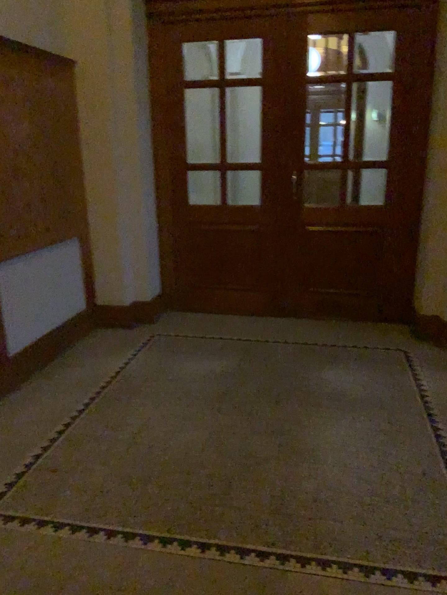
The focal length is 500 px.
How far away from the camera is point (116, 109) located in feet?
13.5

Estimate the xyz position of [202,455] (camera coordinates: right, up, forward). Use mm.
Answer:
(-105, -863, 2607)

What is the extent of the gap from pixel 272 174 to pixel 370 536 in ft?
10.5

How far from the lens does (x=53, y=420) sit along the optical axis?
9.71 feet

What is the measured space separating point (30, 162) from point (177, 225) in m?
1.66

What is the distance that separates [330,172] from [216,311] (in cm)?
169

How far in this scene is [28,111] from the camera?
10.9 feet

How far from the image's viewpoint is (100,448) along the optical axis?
8.77 feet

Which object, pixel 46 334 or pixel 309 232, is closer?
pixel 46 334

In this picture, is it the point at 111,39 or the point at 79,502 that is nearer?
the point at 79,502

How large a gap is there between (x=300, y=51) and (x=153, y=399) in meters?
3.08

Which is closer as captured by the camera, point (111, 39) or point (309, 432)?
point (309, 432)

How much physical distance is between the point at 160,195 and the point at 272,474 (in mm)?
2976

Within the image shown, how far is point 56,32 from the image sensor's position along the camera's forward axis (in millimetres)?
3717

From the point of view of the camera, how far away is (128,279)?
14.9 ft

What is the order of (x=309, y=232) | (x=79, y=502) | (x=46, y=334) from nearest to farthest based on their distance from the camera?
(x=79, y=502), (x=46, y=334), (x=309, y=232)

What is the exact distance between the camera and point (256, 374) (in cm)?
358

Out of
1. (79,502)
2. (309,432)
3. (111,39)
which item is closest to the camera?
(79,502)

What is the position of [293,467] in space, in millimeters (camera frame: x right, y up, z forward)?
(356, -888, 2506)

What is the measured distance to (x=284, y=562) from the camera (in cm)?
192

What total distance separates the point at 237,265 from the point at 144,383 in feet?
5.76

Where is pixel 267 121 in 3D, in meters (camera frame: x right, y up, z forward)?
(0.40, 1.49, 4.36)

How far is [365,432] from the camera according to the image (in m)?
2.80
